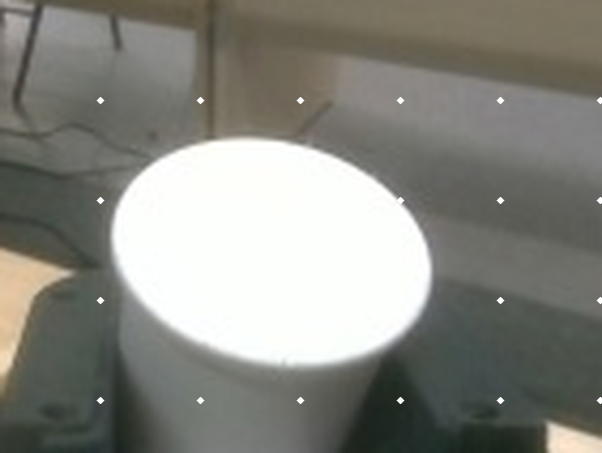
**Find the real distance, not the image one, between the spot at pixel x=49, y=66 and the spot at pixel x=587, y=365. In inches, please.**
About 60.4 inches.

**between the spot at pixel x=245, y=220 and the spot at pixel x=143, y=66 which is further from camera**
The spot at pixel x=143, y=66.

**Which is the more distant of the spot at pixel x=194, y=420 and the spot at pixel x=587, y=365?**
The spot at pixel x=587, y=365.

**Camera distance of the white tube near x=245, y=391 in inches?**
About 3.0 inches.

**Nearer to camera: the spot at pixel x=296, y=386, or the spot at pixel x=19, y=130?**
The spot at pixel x=296, y=386.

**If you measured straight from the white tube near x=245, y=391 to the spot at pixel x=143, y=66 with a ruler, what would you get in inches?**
About 94.2 inches.

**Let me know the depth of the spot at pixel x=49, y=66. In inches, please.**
About 93.4 inches.

